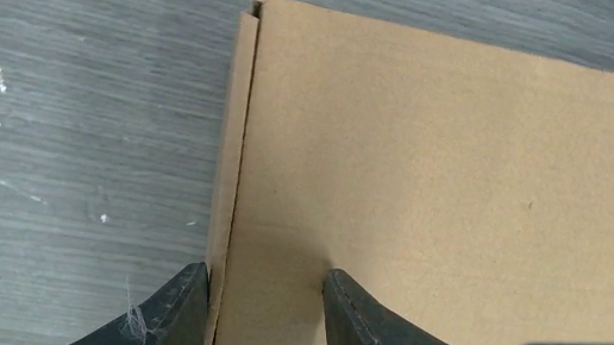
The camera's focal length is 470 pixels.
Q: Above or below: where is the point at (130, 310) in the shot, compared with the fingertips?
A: below
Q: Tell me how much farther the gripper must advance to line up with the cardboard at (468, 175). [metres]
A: about 0.027 m
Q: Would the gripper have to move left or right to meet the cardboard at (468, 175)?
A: right
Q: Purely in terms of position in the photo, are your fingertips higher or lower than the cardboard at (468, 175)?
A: lower
